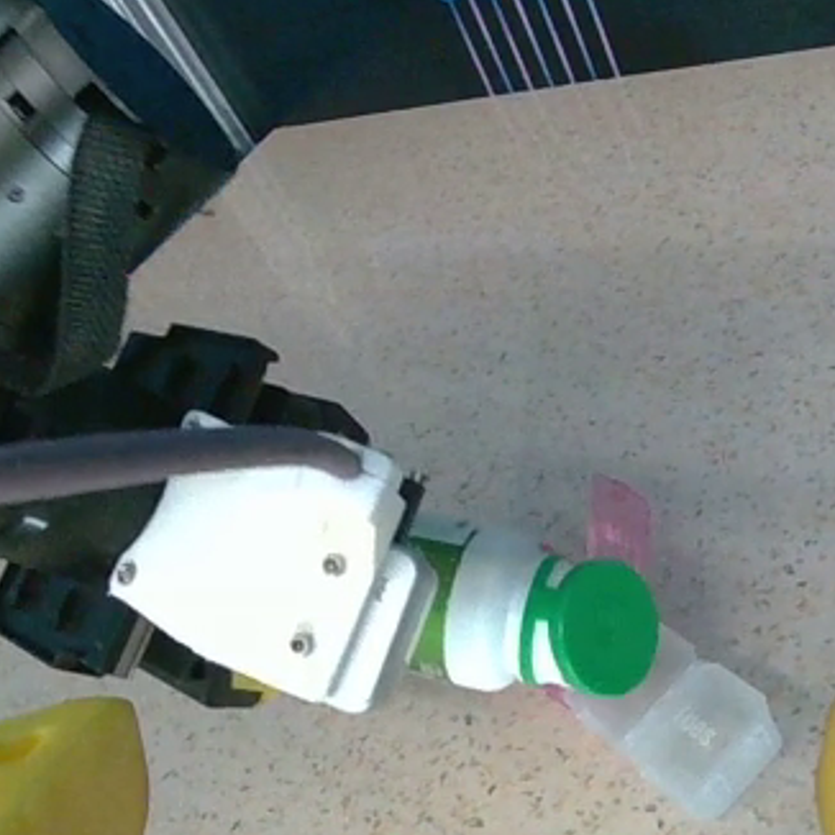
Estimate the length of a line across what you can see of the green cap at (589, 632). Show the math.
Real size ≈ 3.5 cm
Edge pixels: (587, 692), (593, 562)
Size in pixels = sqrt((593 - 587)^2 + (692 - 562)^2) = 130 px
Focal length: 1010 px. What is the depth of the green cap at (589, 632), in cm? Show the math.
Distance = focal length * real size / size in pixels = 1010 * 3.5 / 130 = 27.2 cm
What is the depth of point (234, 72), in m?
0.898
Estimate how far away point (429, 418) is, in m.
0.496
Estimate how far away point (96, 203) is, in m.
0.196
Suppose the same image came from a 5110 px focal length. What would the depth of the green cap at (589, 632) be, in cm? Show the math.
Distance = focal length * real size / size in pixels = 5110 * 3.5 / 130 = 137.6 cm
